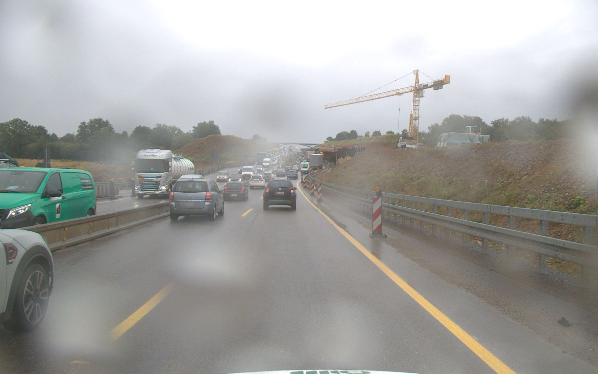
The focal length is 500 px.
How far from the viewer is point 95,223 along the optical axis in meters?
13.1

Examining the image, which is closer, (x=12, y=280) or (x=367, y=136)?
(x=12, y=280)

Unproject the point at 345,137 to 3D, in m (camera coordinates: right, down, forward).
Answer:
(1.26, -1.33, 15.08)

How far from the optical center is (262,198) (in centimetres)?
2650

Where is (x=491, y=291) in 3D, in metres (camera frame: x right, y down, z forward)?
(2.80, 1.53, 7.54)

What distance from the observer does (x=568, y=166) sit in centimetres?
2269

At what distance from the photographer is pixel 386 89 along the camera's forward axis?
14.7 meters

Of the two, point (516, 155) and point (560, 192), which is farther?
point (516, 155)

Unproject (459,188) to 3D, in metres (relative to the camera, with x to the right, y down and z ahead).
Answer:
(9.39, 0.23, 30.28)

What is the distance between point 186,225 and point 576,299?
14060 millimetres

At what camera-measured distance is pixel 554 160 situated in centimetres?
2487

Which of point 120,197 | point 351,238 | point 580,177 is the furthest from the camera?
point 120,197

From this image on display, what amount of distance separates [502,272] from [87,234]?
32.4ft

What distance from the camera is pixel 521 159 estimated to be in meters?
28.4

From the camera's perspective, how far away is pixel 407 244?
48.5 feet

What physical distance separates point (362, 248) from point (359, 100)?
4.77m

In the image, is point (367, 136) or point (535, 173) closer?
point (367, 136)

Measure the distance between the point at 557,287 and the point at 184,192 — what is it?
13.6m

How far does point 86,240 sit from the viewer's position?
1242cm

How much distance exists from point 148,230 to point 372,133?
7617mm

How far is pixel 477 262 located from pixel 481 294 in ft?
10.5

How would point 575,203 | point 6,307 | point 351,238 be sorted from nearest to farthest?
point 6,307, point 351,238, point 575,203

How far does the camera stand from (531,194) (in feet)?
72.1
